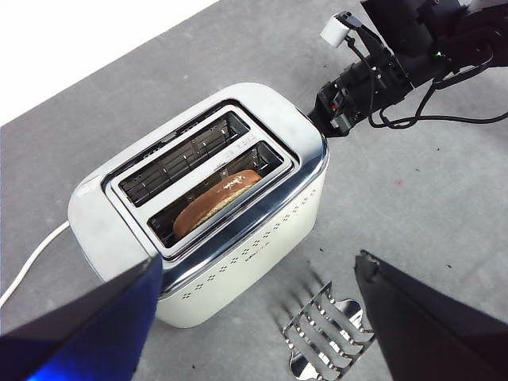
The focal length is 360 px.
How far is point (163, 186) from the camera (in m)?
0.397
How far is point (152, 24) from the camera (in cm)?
69.7
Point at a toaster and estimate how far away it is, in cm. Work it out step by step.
Position in the image: (125, 205)
Edge pixels: (104, 279), (312, 124)
Span in the image = sqrt((312 - 104)**2 + (279 - 124)**2) = 259 px
Actual span ~ 24.6 cm
Depth = focal length * actual span / span in the image = 360 * 24.6 / 259 = 34.2 cm
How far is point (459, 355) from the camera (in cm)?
7.7
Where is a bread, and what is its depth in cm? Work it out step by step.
Position in the image: (235, 184)
Edge pixels: (173, 230), (253, 170)
Span in the image = sqrt((253 - 173)**2 + (230 - 170)**2) = 100 px
Actual span ~ 9.6 cm
Depth = focal length * actual span / span in the image = 360 * 9.6 / 100 = 34.6 cm
